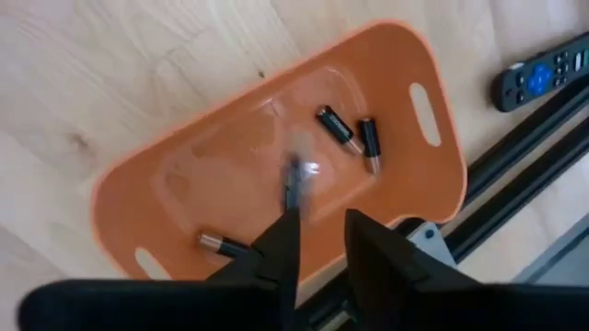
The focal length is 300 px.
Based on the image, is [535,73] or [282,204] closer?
[282,204]

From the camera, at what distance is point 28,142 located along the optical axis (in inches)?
7.52

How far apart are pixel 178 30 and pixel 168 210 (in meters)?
0.13

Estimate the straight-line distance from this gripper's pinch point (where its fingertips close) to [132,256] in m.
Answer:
0.11

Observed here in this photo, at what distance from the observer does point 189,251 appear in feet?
0.74

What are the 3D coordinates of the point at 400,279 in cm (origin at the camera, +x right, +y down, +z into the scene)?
(2.2, 2.3, 6.2)

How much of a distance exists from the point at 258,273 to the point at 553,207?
0.42 meters

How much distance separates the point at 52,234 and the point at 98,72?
118 millimetres

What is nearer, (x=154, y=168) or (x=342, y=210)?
(x=154, y=168)

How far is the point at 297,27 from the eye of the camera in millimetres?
224

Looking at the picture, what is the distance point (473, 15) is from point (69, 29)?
12.44 inches

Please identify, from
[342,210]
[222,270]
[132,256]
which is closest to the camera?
[222,270]

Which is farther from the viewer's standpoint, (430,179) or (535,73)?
(535,73)

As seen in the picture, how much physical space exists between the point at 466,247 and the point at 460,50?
0.19 meters

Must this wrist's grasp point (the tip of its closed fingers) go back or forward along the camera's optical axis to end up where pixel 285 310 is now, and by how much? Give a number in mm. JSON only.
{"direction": "back", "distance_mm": 42}

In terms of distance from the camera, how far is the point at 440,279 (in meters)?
0.06

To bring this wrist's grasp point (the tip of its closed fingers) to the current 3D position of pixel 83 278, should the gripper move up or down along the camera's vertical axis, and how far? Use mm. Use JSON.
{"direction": "down", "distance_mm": 64}

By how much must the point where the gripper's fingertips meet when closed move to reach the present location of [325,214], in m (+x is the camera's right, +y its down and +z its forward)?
(0.015, 0.022, 0.149)

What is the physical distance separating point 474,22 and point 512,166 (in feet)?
0.48

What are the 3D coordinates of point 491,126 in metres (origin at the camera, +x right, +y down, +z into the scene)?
(0.200, -0.042, 0.301)

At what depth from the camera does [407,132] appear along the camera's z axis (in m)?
0.22

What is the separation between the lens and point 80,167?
20.3 cm

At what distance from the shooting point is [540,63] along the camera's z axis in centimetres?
27.3

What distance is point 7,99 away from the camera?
0.601 feet

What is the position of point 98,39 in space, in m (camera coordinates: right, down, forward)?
(-0.127, -0.082, 0.189)

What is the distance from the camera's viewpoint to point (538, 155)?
31.1 centimetres

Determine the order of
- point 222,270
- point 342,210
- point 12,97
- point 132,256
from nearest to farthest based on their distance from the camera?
point 222,270 < point 132,256 < point 12,97 < point 342,210
